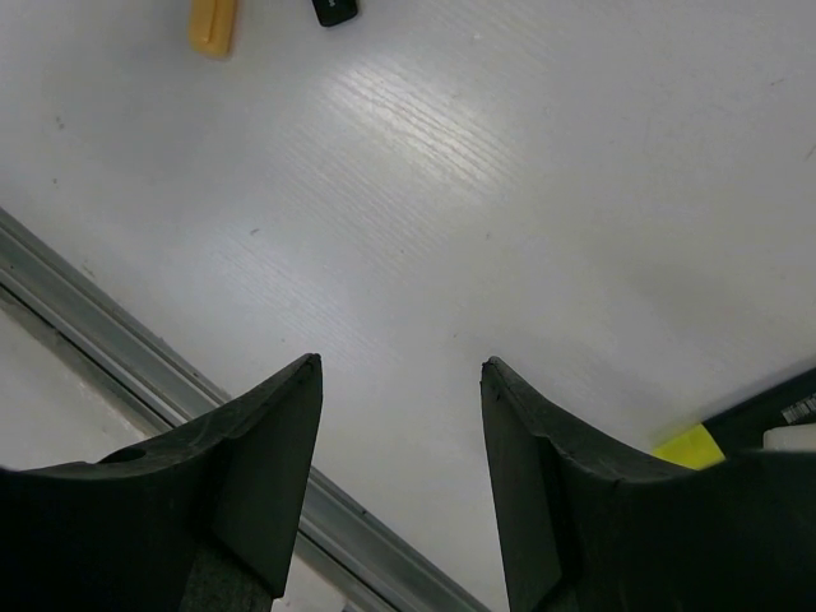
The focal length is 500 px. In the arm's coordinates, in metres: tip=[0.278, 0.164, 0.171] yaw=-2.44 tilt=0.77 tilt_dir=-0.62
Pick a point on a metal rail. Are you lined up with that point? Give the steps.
Metal rail: pixel (384, 576)
Spot straight below the gripper: (471, 301)
Error right in the picture ~ -0.060 m
Error up in the picture ~ -0.199 m
Picture right, in the arm's axes = (cos(yaw), sin(yaw)) = (cos(-2.44), sin(-2.44)) = (-0.764, -0.645)
Picture up, in the arm's axes = (-sin(yaw), cos(yaw)) = (0.645, -0.764)
Move = error right * picture right + error up * picture up = -0.060 * (-0.764, -0.645) + (-0.199) * (0.645, -0.764) = (-0.083, 0.191) m
Goal = tip + move = (0.278, 0.164) + (-0.083, 0.191) = (0.195, 0.355) m
Distance to move = sqrt((-0.083)**2 + 0.191**2) = 0.208 m
Lined up (within 0.02 m)? 0.208 >= 0.02, so no
